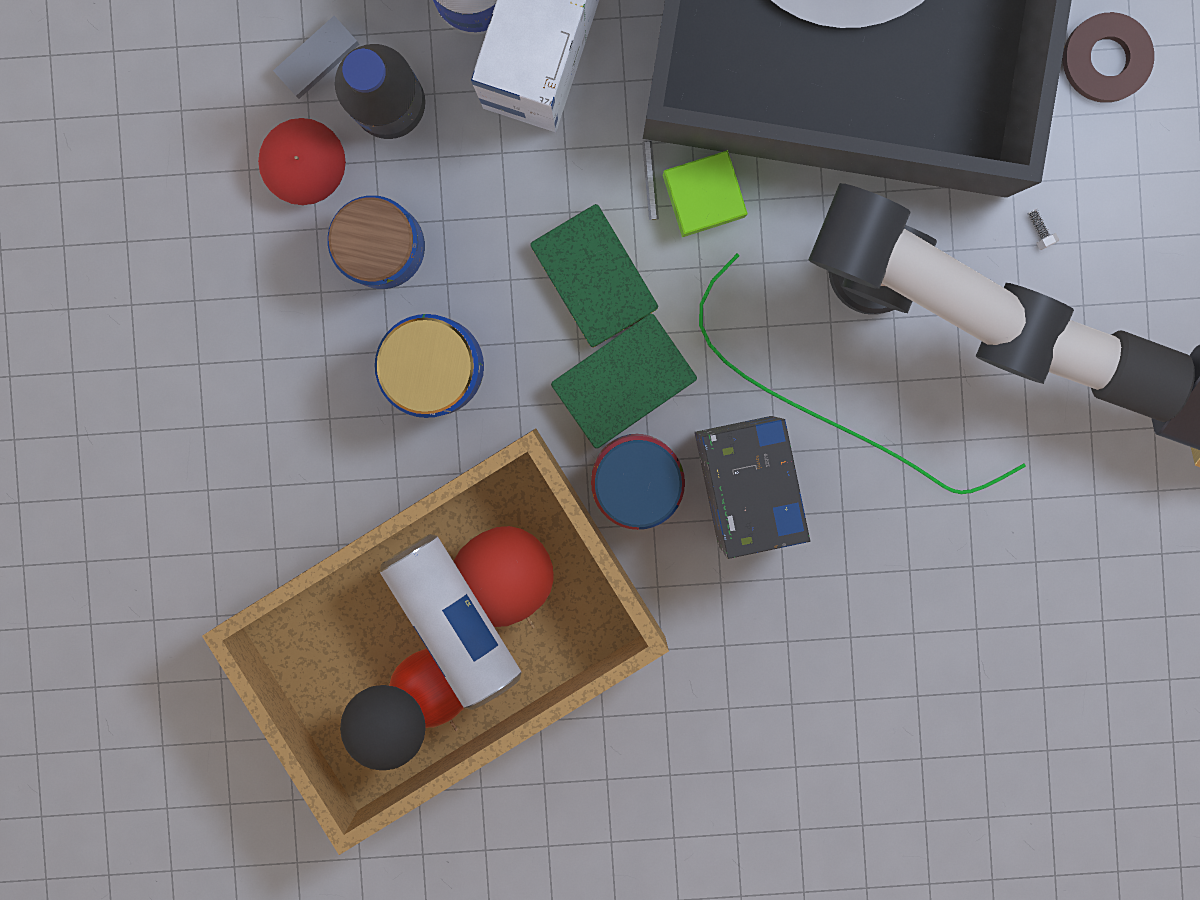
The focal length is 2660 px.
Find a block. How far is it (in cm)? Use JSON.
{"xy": [704, 193], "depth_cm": 211.1}
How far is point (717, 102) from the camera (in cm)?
215.9
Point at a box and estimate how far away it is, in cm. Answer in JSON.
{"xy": [752, 486], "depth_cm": 200.4}
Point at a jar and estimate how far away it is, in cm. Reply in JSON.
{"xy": [637, 481], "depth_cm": 206.4}
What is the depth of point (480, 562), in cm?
209.2
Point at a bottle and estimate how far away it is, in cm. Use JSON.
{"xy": [380, 91], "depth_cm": 196.9}
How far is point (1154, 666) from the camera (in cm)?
217.4
